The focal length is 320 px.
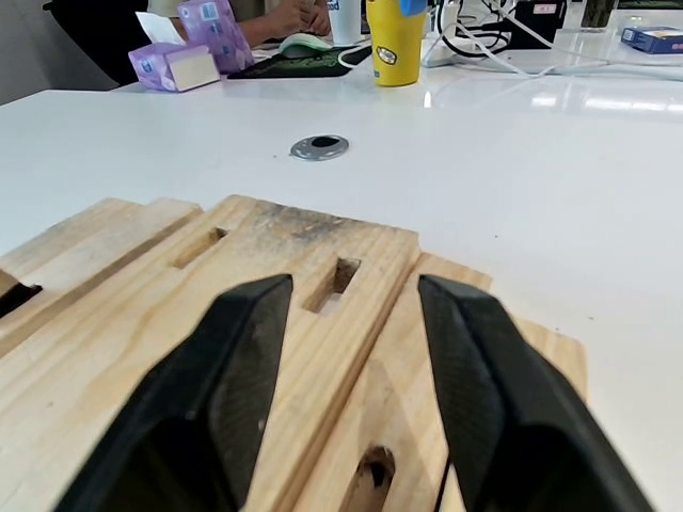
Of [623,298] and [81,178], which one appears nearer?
[623,298]

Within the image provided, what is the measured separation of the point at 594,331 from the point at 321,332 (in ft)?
0.40

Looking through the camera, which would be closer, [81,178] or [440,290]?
[440,290]

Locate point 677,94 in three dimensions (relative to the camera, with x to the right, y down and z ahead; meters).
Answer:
(0.367, -0.197, 0.346)

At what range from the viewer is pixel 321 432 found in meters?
0.10

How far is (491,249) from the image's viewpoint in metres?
0.19

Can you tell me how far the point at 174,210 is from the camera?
0.685 feet

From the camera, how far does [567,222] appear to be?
200 millimetres

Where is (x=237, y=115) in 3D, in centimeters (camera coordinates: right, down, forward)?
(-14.5, -21.1, 43.7)

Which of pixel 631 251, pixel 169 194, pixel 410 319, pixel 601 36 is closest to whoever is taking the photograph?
pixel 410 319

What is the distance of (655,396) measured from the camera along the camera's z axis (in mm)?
120

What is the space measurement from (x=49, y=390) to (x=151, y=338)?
37 millimetres

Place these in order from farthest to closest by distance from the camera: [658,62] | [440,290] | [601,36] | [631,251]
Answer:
1. [601,36]
2. [658,62]
3. [631,251]
4. [440,290]

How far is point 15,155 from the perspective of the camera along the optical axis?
408mm

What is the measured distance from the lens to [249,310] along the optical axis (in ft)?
0.24

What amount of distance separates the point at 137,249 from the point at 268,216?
0.07m

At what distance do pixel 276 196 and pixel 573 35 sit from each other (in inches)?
28.48

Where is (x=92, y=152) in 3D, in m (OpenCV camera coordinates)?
(-0.300, -0.143, 0.384)

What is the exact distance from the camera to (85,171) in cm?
34.0

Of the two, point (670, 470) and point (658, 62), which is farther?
point (658, 62)

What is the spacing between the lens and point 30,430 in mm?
108

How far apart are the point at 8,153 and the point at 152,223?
1.353ft

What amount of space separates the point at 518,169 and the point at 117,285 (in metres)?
0.28
